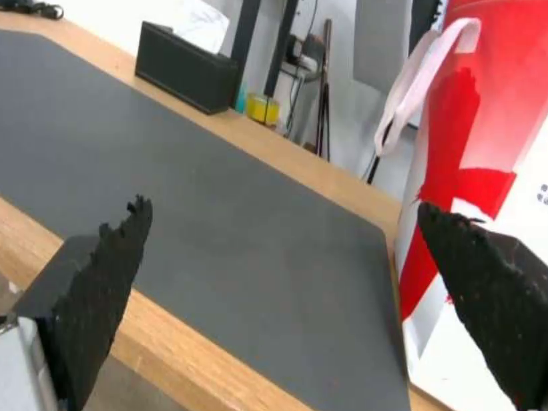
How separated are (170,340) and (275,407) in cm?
9.5

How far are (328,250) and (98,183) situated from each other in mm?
311

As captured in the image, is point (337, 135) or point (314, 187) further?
point (337, 135)

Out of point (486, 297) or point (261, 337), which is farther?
point (261, 337)

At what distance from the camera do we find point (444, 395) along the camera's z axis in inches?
11.72

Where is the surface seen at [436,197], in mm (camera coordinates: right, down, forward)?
(148, -5, 301)

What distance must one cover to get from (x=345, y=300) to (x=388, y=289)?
0.301 ft

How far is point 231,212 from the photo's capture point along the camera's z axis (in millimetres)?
448

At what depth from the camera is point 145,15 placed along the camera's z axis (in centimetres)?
91.3

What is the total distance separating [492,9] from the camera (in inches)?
10.61

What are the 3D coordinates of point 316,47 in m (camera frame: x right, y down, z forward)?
(0.319, -0.915, 2.508)

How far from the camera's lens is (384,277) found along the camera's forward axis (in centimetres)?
46.8

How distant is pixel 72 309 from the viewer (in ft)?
0.258

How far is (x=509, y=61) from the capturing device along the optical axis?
25.6 centimetres

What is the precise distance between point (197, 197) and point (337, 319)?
0.726ft

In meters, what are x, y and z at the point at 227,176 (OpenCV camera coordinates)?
(-0.077, -0.035, 0.525)

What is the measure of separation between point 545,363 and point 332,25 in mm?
2802

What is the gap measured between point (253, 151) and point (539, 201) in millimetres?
486

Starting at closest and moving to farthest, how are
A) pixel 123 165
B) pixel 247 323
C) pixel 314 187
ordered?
pixel 247 323
pixel 123 165
pixel 314 187

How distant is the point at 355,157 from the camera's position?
2.867 meters

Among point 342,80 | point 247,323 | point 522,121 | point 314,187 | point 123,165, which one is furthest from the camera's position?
point 342,80

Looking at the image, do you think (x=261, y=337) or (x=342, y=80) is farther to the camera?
(x=342, y=80)

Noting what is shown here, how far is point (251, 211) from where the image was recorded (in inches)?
18.60
